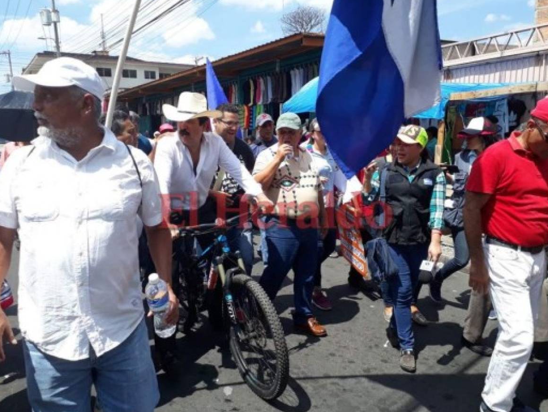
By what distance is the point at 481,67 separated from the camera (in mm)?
11392

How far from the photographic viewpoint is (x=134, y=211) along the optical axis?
77.3 inches

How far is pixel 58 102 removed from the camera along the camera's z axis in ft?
5.96

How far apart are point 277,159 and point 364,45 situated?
1.46 metres

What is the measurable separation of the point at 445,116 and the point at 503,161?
24.8 ft

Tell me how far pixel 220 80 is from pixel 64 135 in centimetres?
1392

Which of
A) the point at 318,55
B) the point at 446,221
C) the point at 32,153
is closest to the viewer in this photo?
the point at 32,153

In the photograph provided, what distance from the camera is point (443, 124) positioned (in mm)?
9716

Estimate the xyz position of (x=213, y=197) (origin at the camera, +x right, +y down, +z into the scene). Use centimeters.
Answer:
(-50, -7, 390)

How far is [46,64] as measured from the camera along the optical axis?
6.23 feet

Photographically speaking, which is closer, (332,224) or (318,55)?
(332,224)

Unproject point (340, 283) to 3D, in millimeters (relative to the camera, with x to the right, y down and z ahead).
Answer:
(804, 930, 5600)

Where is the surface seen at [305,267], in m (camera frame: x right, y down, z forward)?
(0.28, 0.55, 4.12)

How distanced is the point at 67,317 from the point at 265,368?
181cm

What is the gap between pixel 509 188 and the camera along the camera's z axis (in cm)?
265

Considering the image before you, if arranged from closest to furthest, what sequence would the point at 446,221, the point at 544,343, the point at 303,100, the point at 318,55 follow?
the point at 544,343
the point at 446,221
the point at 303,100
the point at 318,55

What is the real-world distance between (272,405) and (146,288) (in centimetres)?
138

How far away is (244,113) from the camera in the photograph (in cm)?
1317

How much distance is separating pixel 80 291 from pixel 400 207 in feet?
8.15

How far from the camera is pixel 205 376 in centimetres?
345

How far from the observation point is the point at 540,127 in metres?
2.55

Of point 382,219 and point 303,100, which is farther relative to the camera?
point 303,100

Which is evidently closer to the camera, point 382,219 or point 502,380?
point 502,380
